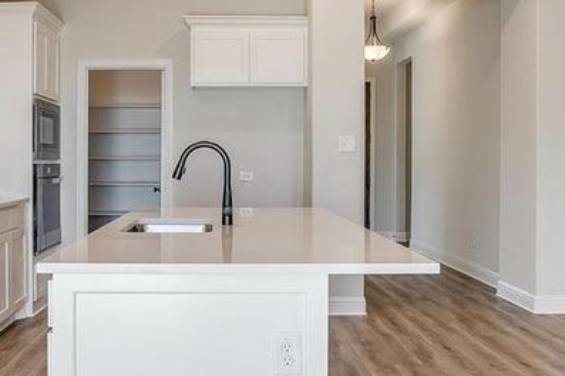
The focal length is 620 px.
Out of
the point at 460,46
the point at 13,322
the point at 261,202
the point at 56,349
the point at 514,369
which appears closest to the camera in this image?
the point at 56,349

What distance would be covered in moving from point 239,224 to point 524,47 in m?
3.47

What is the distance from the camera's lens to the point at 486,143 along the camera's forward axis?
20.2ft

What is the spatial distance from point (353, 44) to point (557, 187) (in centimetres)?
189

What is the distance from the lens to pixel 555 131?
5.00m

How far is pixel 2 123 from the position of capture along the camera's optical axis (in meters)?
4.36

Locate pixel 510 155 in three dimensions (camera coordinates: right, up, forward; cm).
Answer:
(185, 27, 537)

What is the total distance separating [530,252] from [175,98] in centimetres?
312

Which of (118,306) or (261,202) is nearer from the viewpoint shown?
(118,306)

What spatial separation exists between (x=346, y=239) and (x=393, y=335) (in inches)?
94.0

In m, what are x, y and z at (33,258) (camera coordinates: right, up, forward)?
(-1.83, -0.51, 4.42)

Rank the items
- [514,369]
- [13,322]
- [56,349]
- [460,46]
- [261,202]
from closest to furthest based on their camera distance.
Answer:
1. [56,349]
2. [514,369]
3. [13,322]
4. [261,202]
5. [460,46]

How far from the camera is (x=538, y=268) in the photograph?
5022 millimetres

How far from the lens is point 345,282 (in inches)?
192

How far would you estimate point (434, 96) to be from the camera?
291 inches

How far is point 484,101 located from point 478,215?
1.10 metres

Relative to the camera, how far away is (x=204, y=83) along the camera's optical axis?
5061mm

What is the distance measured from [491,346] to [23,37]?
152 inches

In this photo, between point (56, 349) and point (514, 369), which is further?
point (514, 369)

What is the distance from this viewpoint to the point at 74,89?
17.3ft

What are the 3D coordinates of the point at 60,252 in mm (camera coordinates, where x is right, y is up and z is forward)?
(-661, -191, 1794)

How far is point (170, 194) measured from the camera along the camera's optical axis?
546 cm

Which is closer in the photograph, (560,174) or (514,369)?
(514,369)
